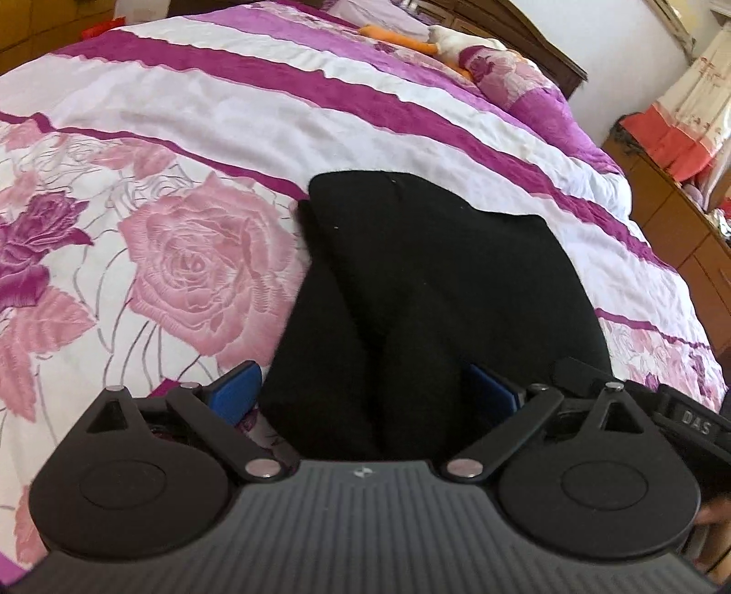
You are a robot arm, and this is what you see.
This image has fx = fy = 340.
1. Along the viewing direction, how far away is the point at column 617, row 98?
166.1cm
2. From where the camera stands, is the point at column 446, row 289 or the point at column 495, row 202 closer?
The point at column 446, row 289
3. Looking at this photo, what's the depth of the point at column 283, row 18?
93.3cm
